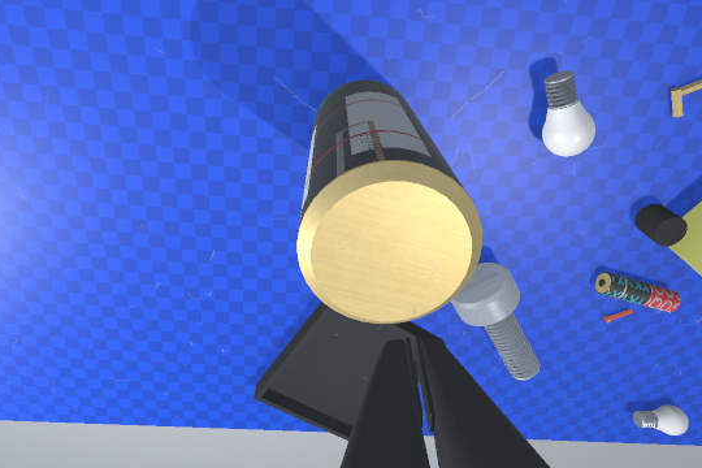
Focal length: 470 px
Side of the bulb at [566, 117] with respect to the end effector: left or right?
right
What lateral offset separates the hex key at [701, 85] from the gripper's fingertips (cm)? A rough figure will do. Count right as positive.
+17
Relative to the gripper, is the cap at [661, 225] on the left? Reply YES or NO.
NO
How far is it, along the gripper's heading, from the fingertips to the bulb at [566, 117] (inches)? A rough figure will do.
6
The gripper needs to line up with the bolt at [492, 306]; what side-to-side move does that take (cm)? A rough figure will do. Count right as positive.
+7
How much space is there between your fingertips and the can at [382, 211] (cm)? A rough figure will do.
4
